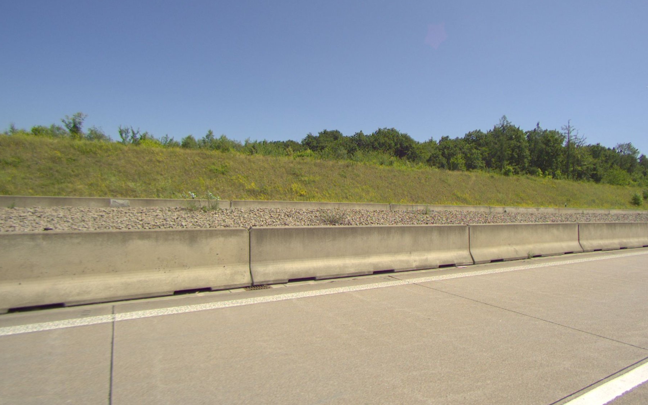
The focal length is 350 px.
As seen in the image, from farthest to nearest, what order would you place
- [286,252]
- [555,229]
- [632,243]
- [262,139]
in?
[262,139] → [632,243] → [555,229] → [286,252]

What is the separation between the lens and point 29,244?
500 cm

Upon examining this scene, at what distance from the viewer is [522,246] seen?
35.0ft

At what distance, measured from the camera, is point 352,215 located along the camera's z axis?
1036cm

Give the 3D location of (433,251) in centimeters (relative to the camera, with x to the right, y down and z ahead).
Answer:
(274, 118, 881)

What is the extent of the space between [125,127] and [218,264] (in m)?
35.7

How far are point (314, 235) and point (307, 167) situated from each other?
32586 millimetres

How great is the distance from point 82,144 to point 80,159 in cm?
183

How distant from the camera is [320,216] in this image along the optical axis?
376 inches

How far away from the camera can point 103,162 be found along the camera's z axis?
96.4ft

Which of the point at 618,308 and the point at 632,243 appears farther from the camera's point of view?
the point at 632,243

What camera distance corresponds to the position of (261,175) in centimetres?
3498

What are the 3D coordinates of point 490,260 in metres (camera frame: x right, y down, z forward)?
(4.52, 1.52, 9.51)

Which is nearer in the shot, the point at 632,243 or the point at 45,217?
the point at 45,217

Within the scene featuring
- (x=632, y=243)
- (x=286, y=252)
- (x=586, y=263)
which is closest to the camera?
(x=286, y=252)

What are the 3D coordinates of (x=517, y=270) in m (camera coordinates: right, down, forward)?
(4.52, 1.53, 8.16)

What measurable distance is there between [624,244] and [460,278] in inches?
454

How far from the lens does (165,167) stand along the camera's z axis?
103 ft

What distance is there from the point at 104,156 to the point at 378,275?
97.6ft

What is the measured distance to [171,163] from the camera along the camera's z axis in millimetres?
32072

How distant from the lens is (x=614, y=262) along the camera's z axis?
31.1ft

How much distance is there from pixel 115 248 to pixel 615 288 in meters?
8.78

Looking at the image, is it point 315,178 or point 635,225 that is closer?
point 635,225
